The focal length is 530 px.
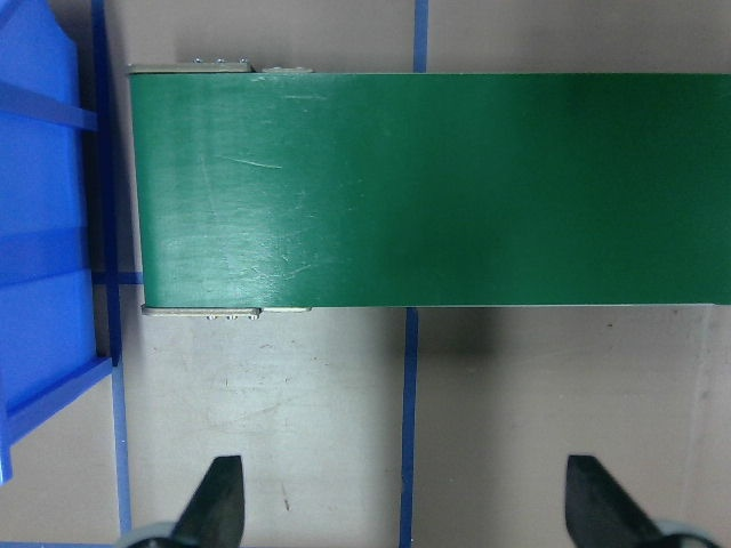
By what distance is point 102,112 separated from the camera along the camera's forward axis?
40.2 centimetres

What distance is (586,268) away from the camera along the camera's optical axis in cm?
35.3

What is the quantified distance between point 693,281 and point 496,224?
13.9 centimetres

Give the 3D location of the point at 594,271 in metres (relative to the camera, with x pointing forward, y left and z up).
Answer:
(0.354, -0.151, 0.003)

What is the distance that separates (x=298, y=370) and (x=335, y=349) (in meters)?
0.04

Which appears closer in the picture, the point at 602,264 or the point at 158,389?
the point at 602,264

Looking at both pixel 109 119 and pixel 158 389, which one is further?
pixel 158 389

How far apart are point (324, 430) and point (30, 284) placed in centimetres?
24.2

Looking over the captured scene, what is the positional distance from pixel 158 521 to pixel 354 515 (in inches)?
6.65

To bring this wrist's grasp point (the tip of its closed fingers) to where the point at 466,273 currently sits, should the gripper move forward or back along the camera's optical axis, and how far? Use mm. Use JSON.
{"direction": "forward", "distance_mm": 193}

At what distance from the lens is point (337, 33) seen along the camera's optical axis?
0.40m

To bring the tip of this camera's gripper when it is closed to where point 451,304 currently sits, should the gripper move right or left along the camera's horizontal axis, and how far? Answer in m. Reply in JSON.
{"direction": "right", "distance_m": 0.043}

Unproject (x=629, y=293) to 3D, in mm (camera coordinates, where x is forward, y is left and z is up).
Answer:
(356, -176, -12)

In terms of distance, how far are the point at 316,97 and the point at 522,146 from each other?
13.6 cm

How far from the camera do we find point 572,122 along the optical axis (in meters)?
0.34

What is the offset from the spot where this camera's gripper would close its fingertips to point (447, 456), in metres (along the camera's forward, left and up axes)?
(0.287, -0.054, -0.095)

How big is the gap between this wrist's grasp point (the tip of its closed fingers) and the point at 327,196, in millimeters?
219

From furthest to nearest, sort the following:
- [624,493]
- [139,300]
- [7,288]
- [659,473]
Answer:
[659,473], [139,300], [7,288], [624,493]

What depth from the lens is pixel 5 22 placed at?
0.29 meters

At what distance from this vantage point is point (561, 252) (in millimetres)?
352

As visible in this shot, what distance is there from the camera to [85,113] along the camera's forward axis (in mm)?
381

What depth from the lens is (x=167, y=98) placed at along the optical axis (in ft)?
1.10

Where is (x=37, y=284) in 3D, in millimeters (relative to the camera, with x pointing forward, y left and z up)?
(345, 216, -6)

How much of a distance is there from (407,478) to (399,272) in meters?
0.20

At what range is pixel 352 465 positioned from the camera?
0.45 m

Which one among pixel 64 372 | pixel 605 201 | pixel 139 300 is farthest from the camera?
pixel 139 300

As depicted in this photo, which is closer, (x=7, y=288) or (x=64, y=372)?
(x=7, y=288)
